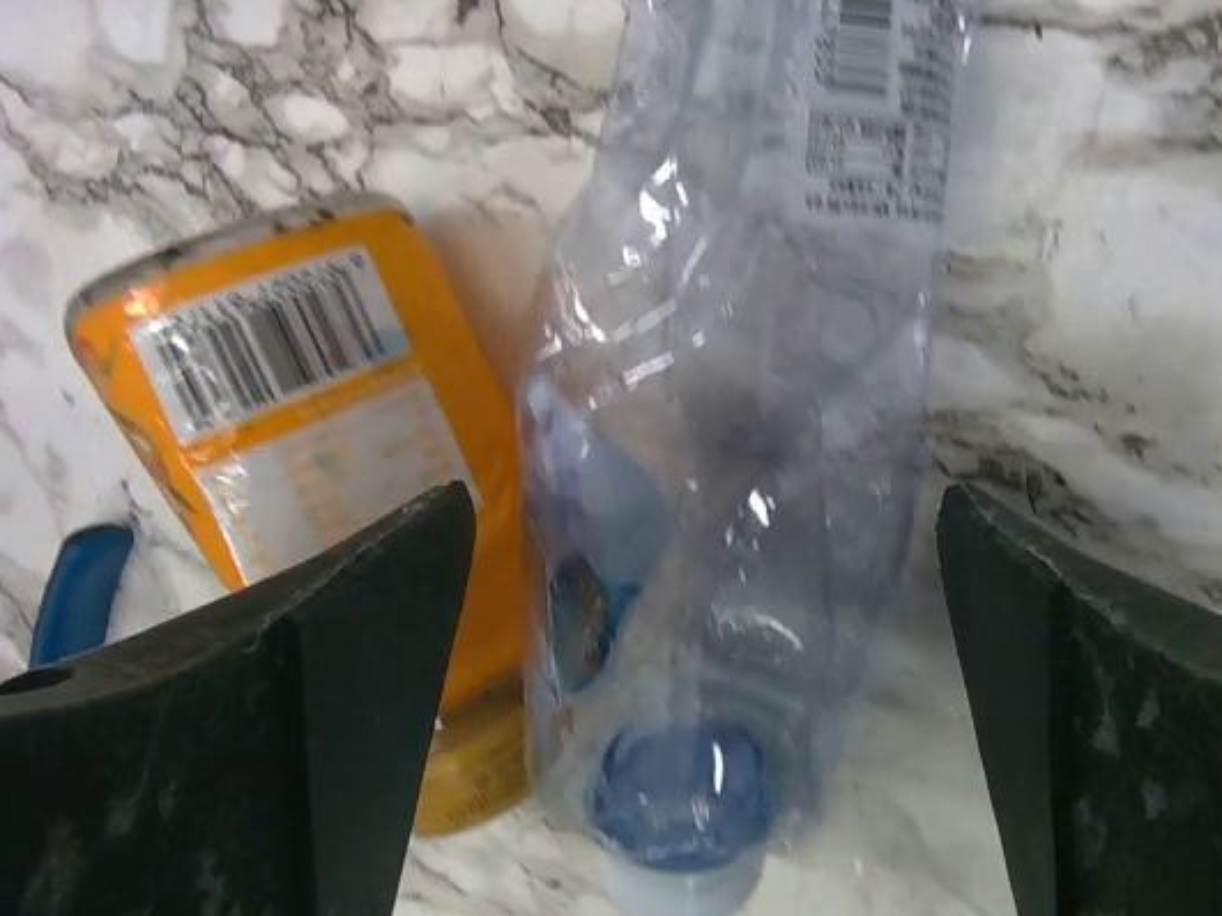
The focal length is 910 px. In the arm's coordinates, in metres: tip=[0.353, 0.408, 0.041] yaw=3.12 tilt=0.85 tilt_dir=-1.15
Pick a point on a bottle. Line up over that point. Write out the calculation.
Bottle: pixel (721, 394)
Spot straight below the gripper: (701, 509)
Error right in the image ≈ 0.007 m
Error up in the image ≈ 0.020 m
Image right, in the arm's axes = (cos(yaw), sin(yaw)) = (cos(3.12), sin(3.12)) = (-1.000, 0.022)
Image up, in the arm's axes = (-sin(yaw), cos(yaw)) = (-0.022, -1.000)
Move = error right * image right + error up * image up = 0.007 * (-1.000, 0.022) + 0.020 * (-0.022, -1.000) = (-0.007, -0.020) m
New position = tip + move = (0.353, 0.408) + (-0.007, -0.020) = (0.346, 0.388) m
Length of the move = sqrt((-0.007)^2 + (-0.020)^2) = 0.021 m
Lined up already (within 0.02 m)? 0.021 >= 0.02, so no
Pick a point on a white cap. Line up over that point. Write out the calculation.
White cap: pixel (670, 901)
Spot straight below the gripper: (701, 509)
Error right in the image ≈ -0.005 m
Error up in the image ≈ -0.068 m
Image right, in the arm's axes = (cos(yaw), sin(yaw)) = (cos(3.12), sin(3.12)) = (-1.000, 0.022)
Image up, in the arm's axes = (-sin(yaw), cos(yaw)) = (-0.022, -1.000)
Move = error right * image right + error up * image up = -0.005 * (-1.000, 0.022) + (-0.068) * (-0.022, -1.000) = (0.006, 0.068) m
New position = tip + move = (0.353, 0.408) + (0.006, 0.068) = (0.359, 0.476) m
Length of the move = sqrt(0.006^2 + 0.068^2) = 0.068 m
Lined up already (within 0.02 m)? 0.068 >= 0.02, so no
